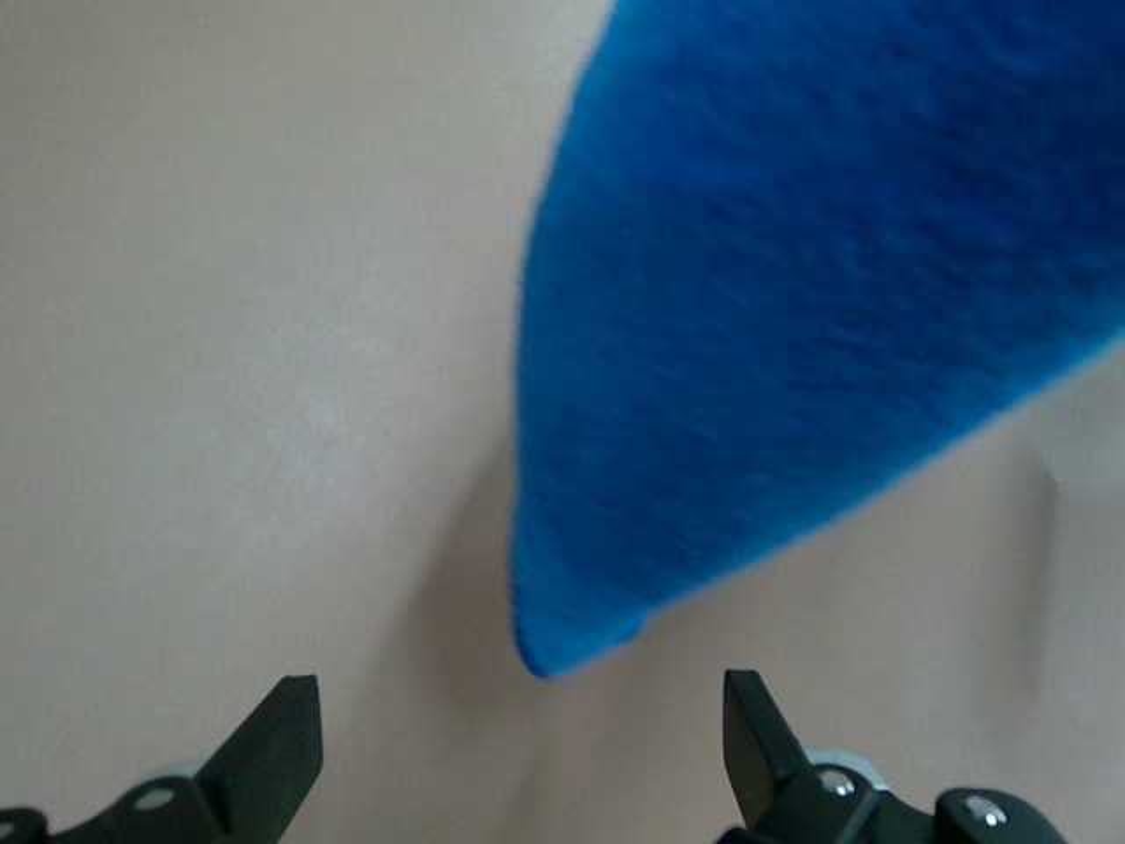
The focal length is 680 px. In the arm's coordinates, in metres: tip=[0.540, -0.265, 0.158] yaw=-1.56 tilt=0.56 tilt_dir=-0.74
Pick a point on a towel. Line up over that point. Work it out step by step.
Towel: at (830, 227)
Where the gripper would land: (406, 671)
Offset right in the picture: about 0.036 m
Offset up in the picture: about 0.088 m
Picture right, in the arm's axes = (cos(yaw), sin(yaw)) = (cos(-1.56), sin(-1.56)) = (0.011, -1.000)
Picture up, in the arm's axes = (-sin(yaw), cos(yaw)) = (1.000, 0.011)
Move = offset right * picture right + offset up * picture up = 0.036 * (0.011, -1.000) + 0.088 * (1.000, 0.011) = (0.088, -0.035) m
Target = tip + move = (0.540, -0.265) + (0.088, -0.035) = (0.628, -0.300) m
Length of the move = sqrt(0.088^2 + (-0.035)^2) = 0.095 m
Lined up already (within 0.02 m)? 0.095 >= 0.02, so no
